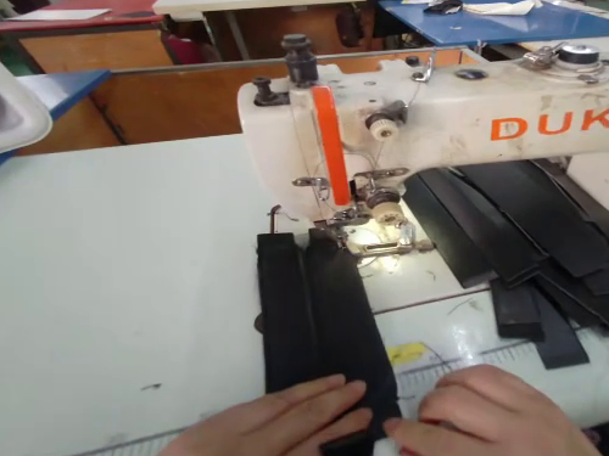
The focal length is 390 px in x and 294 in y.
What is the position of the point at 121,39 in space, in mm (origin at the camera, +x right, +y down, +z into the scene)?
(-676, -923, 1506)

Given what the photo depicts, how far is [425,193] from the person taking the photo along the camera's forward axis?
42.6cm

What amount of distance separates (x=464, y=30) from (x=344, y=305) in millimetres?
1269

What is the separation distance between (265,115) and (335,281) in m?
0.205

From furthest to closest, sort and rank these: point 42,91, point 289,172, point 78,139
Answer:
point 42,91 > point 78,139 > point 289,172

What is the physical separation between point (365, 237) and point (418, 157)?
0.569 feet

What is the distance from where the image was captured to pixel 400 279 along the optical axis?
0.358 meters

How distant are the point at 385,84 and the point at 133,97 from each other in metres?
1.015

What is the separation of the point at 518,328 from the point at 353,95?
25.9 cm

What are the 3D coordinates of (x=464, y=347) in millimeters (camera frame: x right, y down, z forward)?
(117, 116, 303)

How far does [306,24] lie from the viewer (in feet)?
5.709

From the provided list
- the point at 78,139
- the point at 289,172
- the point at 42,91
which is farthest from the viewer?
the point at 42,91

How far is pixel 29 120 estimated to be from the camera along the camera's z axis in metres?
0.605

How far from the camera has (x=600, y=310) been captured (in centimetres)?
27.7

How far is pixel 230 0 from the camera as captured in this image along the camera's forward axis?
149.8 cm

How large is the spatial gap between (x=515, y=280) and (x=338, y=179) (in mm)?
206

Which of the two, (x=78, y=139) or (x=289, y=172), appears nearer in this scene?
(x=289, y=172)

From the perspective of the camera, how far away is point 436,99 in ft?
0.681

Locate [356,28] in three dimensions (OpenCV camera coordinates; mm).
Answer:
(208, -1224, 1631)

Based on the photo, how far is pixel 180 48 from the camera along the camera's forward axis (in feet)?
4.986

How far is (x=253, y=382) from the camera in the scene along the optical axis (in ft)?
1.054
